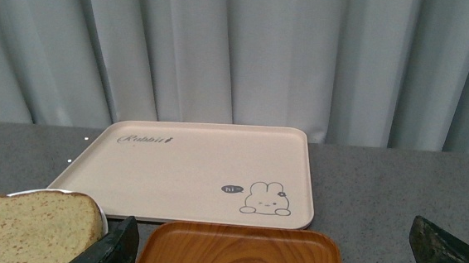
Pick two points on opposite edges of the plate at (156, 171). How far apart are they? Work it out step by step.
Physical size: about 38.4 cm
Opposite edges: (68, 167), (310, 179)
Size in the image = sqrt((310 - 68)^2 + (179 - 167)^2) = 242 px
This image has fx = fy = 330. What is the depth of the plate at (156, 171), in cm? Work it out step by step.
Depth = focal length * physical size / size in the image = 330 * 38.4 / 242 = 52.4 cm
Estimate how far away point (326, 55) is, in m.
0.533
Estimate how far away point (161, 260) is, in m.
0.377
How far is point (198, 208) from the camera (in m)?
0.455
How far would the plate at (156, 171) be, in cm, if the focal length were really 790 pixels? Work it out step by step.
Depth = focal length * physical size / size in the image = 790 * 38.4 / 242 = 125.4 cm
